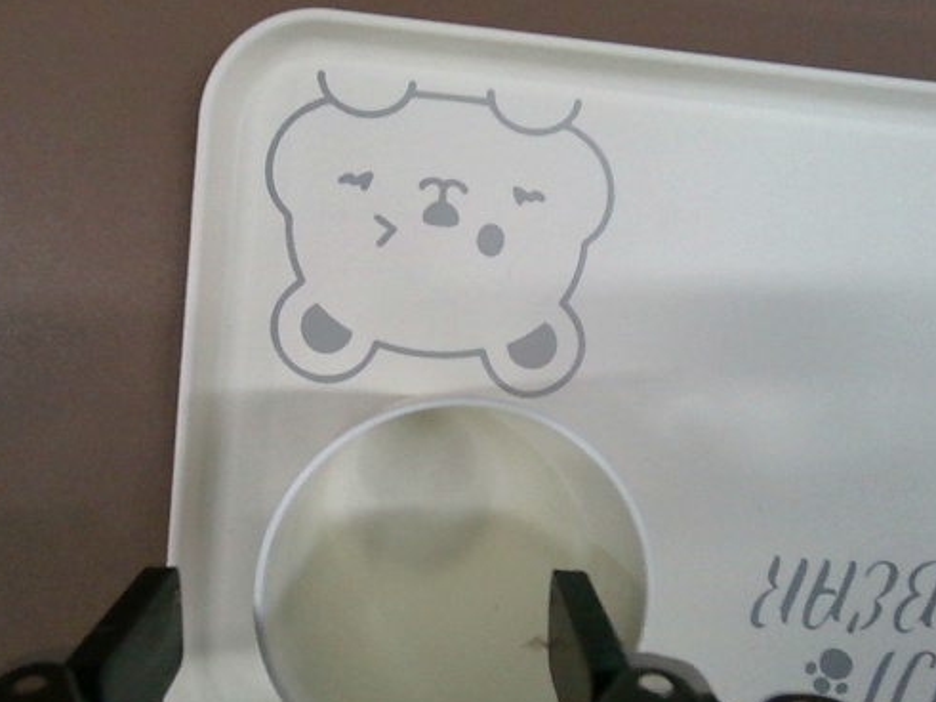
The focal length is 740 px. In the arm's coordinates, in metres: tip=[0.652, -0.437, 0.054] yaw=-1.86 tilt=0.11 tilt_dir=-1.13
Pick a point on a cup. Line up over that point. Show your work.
Cup: pixel (414, 546)
Going straight down, the gripper lands at: (360, 548)
Offset right in the picture ≈ 0.017 m
Offset up in the picture ≈ 0.000 m
Picture right, in the arm's axes = (cos(yaw), sin(yaw)) = (cos(-1.86), sin(-1.86)) = (-0.285, -0.958)
Picture up, in the arm's axes = (-sin(yaw), cos(yaw)) = (0.958, -0.285)
Move = offset right * picture right + offset up * picture up = 0.017 * (-0.285, -0.958) + 0.000 * (0.958, -0.285) = (-0.005, -0.016) m
Goal = tip + move = (0.652, -0.437) + (-0.005, -0.016) = (0.647, -0.453) m
Distance to move = sqrt((-0.005)^2 + (-0.016)^2) = 0.017 m
Already lined up (within 0.02 m)? 0.017 < 0.02, so yes
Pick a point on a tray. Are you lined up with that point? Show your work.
Tray: pixel (740, 279)
Going straight down, the gripper lands at: (360, 548)
Offset right in the picture ≈ 0.120 m
Offset up in the picture ≈ 0.078 m
Picture right, in the arm's axes = (cos(yaw), sin(yaw)) = (cos(-1.86), sin(-1.86)) = (-0.285, -0.958)
Picture up, in the arm's axes = (-sin(yaw), cos(yaw)) = (0.958, -0.285)
Move = offset right * picture right + offset up * picture up = 0.120 * (-0.285, -0.958) + 0.078 * (0.958, -0.285) = (0.041, -0.137) m
Goal = tip + move = (0.652, -0.437) + (0.041, -0.137) = (0.693, -0.574) m
Distance to move = sqrt(0.041^2 + (-0.137)^2) = 0.143 m
Lined up (within 0.02 m)? 0.143 >= 0.02, so no
